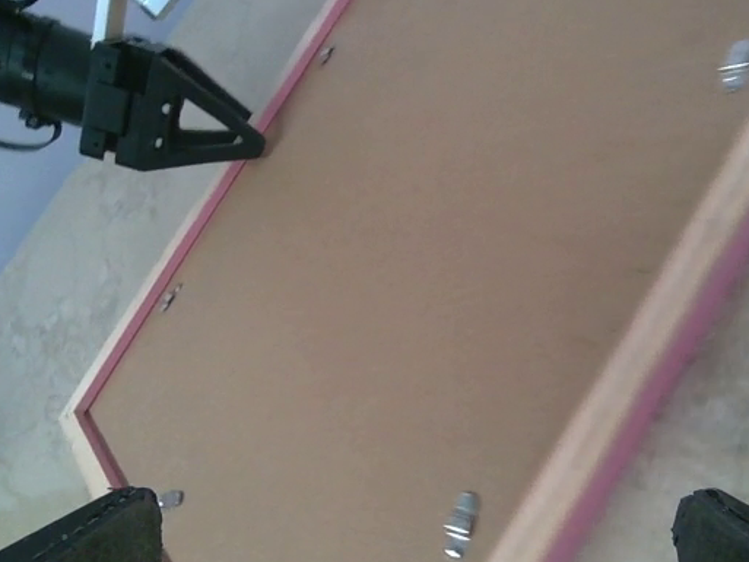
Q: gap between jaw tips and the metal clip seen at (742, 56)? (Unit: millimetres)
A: 222
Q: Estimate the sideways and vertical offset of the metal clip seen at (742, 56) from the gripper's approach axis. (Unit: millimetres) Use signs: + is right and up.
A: 124, 69
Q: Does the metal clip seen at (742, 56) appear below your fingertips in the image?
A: no
